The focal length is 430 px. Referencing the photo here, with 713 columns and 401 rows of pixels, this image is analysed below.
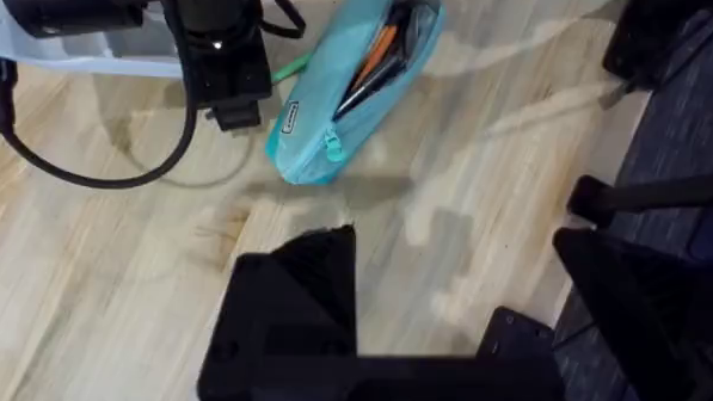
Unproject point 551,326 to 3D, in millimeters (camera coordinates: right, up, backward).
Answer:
(217, -140, -483)

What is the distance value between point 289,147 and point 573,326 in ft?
1.20

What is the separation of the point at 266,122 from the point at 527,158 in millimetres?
293

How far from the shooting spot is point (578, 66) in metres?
0.50

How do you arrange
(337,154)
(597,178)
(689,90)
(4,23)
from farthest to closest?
(689,90) > (597,178) > (337,154) > (4,23)

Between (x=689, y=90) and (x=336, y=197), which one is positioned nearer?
(x=336, y=197)

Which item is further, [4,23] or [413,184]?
[413,184]

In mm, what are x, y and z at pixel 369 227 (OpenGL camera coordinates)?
(14, -29, -475)

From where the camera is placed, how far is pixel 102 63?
0.30 m

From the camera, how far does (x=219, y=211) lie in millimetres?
465

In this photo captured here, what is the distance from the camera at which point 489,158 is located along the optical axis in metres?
0.49

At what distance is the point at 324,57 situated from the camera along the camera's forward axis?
0.42m

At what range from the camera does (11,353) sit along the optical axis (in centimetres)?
44.5

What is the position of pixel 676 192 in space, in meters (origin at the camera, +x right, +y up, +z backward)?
(0.265, 0.006, -0.359)

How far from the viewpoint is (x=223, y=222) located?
465 millimetres

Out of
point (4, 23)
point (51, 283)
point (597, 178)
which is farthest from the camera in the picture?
point (597, 178)

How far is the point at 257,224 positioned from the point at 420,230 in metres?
0.18

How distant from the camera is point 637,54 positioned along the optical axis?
493 mm

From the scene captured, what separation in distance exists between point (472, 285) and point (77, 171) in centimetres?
44.0

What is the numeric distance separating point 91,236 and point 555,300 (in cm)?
50.7

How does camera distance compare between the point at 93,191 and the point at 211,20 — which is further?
the point at 93,191

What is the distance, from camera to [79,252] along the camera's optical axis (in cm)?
45.4

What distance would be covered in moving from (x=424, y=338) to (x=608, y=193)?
250 millimetres
